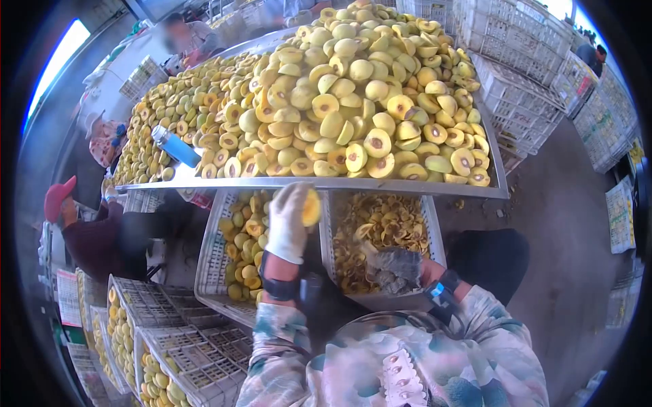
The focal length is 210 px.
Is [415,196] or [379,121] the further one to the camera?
[415,196]

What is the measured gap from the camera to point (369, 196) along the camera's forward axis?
746 mm

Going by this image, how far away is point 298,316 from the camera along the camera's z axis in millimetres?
340

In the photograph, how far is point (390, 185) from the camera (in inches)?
16.78

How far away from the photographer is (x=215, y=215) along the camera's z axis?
0.74m

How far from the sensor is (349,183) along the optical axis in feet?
1.47

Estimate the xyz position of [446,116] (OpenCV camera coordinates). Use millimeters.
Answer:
(292, -241, 436)

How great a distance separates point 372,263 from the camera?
358mm

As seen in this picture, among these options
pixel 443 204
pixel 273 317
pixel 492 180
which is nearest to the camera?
pixel 273 317

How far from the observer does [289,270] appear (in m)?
0.33

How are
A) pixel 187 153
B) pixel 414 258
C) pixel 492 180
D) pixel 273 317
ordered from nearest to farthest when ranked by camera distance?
pixel 273 317 < pixel 414 258 < pixel 492 180 < pixel 187 153

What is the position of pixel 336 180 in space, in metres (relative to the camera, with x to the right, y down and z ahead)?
(0.008, -0.065, 0.455)

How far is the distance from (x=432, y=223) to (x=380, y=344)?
0.41 metres

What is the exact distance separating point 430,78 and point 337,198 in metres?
0.52

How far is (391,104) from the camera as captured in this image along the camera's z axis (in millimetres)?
435

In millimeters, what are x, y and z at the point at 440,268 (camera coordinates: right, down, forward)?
(205, 112, 348)

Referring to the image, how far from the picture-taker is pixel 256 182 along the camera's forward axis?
0.51m

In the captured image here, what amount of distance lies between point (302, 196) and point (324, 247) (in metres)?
0.30

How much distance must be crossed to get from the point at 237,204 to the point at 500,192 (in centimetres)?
93.3

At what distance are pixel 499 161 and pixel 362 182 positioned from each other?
355 millimetres

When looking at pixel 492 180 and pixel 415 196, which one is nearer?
pixel 492 180

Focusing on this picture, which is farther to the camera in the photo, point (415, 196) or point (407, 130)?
point (415, 196)

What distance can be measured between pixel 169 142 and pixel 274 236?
610mm
